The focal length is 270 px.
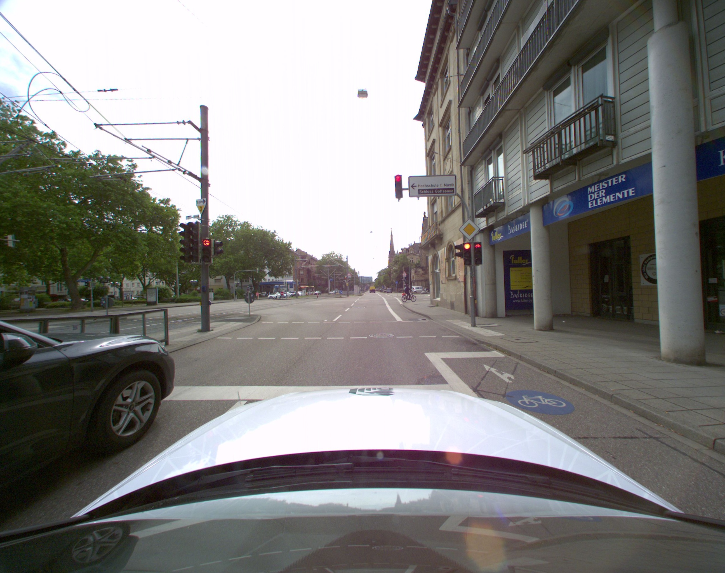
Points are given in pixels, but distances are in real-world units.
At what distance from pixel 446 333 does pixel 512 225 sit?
4.94 metres

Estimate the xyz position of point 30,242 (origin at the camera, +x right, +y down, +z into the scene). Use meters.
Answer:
(-35.80, -4.43, 28.84)

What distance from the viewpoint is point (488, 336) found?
7792 millimetres

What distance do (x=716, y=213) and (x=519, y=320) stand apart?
570 centimetres

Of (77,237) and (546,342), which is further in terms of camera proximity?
(77,237)

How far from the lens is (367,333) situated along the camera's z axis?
894 centimetres

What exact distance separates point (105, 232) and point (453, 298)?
33276mm

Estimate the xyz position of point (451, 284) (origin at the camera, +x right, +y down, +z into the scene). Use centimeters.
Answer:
(493, -4, 1597)

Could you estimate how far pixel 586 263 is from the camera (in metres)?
11.2

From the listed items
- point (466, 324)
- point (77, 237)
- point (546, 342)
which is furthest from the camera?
point (77, 237)

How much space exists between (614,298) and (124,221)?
39454mm

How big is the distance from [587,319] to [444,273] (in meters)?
8.07

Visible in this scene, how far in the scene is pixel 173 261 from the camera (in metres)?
38.5

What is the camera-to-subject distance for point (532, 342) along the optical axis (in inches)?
256

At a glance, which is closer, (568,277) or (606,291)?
(606,291)

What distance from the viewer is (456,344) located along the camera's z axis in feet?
22.5

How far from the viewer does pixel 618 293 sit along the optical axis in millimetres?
10253

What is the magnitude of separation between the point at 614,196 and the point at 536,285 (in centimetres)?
312

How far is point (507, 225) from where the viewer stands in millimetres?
10443

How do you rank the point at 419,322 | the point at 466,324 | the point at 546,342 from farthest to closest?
the point at 419,322, the point at 466,324, the point at 546,342

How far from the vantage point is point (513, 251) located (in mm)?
12239

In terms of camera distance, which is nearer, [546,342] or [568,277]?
[546,342]

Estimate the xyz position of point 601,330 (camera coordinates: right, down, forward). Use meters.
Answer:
(6.78, 1.30, 7.86)
